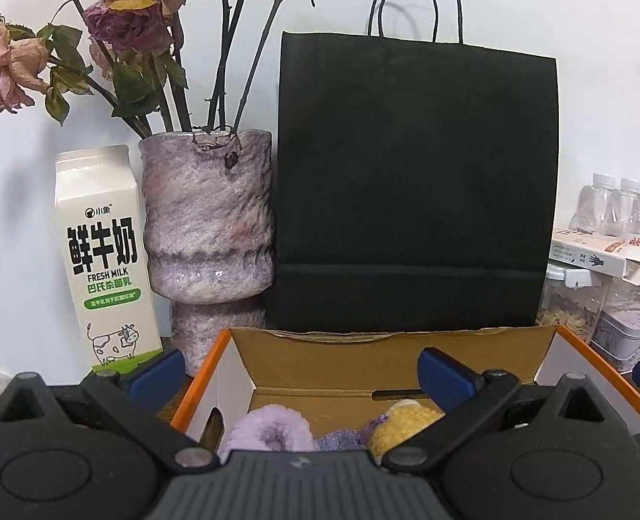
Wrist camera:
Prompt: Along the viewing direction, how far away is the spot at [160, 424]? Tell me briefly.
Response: Looks like 6.8 cm.

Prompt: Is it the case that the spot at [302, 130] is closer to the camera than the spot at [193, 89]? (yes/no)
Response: yes

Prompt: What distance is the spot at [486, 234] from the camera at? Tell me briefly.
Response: Somewhere near 29.5 cm.

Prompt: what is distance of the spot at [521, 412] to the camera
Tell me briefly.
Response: The spot at [521, 412] sits about 8.1 cm away.

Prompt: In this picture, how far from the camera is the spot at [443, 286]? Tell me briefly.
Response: 30.7 cm or so.

